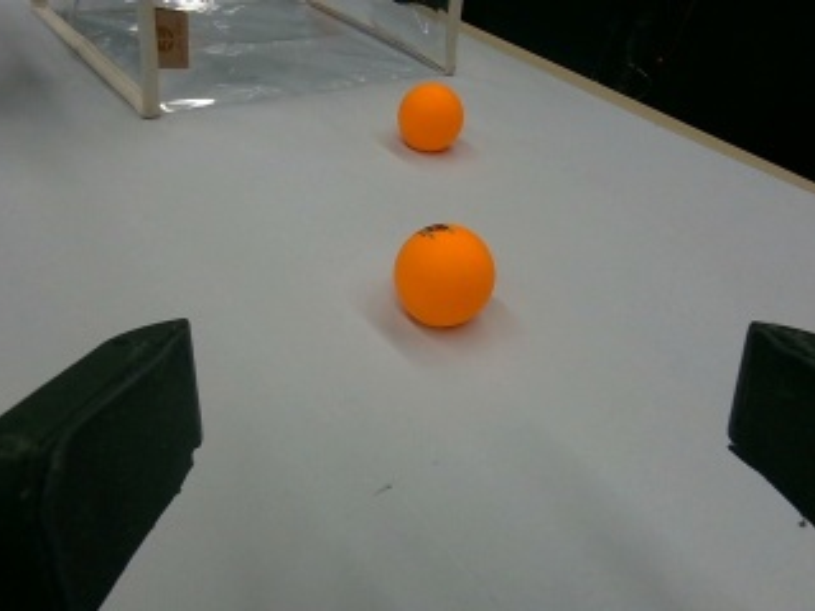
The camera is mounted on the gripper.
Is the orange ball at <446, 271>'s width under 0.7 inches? no
